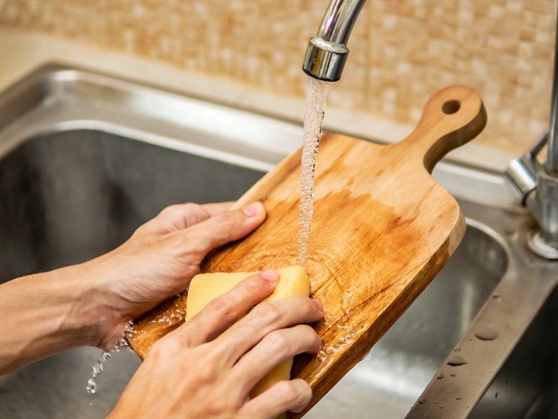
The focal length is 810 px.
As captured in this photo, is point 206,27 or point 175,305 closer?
point 175,305

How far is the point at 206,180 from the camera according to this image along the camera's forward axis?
1.08m

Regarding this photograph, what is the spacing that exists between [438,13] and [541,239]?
0.98 feet

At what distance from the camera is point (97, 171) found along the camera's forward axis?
45.0 inches

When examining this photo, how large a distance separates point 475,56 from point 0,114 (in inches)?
25.4

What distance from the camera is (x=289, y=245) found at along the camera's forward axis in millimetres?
808

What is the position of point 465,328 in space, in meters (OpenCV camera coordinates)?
(0.22, 0.14, 0.96)

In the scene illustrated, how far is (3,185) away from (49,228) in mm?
89

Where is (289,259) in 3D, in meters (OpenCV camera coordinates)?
(0.01, 0.05, 0.79)

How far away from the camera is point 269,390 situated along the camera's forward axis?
2.09 feet

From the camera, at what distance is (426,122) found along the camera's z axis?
854 millimetres

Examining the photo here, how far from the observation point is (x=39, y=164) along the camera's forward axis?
1139 millimetres

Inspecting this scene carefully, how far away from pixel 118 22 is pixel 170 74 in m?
0.11

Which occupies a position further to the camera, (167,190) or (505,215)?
(167,190)

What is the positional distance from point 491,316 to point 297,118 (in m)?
0.40

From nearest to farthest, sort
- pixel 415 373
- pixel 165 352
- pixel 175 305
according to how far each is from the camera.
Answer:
pixel 165 352
pixel 175 305
pixel 415 373

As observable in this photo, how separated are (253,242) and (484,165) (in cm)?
34

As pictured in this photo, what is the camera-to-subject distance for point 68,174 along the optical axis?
3.75 ft

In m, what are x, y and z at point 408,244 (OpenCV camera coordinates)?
(0.12, 0.03, 0.75)

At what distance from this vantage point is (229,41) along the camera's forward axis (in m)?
1.14

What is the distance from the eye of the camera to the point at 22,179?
44.1 inches

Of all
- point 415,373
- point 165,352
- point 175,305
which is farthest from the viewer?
point 415,373
